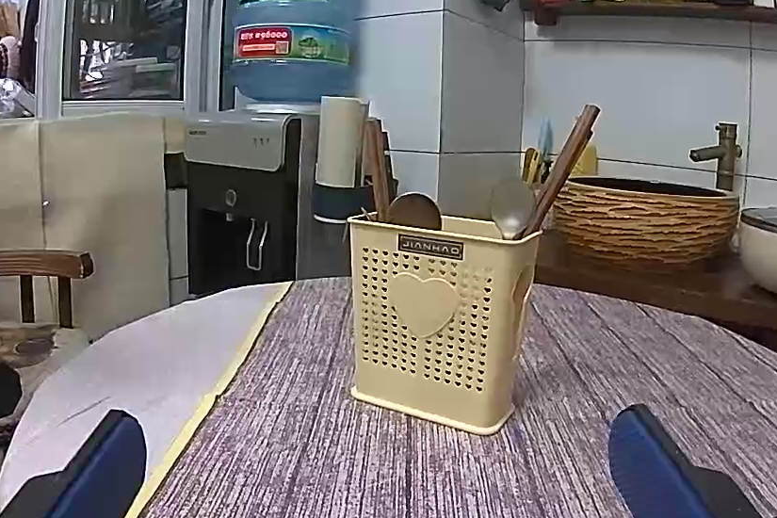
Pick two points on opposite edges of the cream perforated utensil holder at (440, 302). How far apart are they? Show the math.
Physical size ≈ 13.4 cm
Edge pixels: (355, 307), (522, 333)
Size in the image = √((522 − 355)² + (333 − 307)²) = 169 px
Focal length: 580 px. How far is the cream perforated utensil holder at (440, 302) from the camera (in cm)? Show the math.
Distance = focal length × physical size / size in the image = 580 × 13.4 / 169 = 46.0 cm
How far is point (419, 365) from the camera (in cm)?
44.9
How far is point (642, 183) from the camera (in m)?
1.21
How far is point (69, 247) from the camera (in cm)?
105.4
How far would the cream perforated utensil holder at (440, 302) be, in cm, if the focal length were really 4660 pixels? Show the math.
Distance = focal length × physical size / size in the image = 4660 × 13.4 / 169 = 369.5 cm
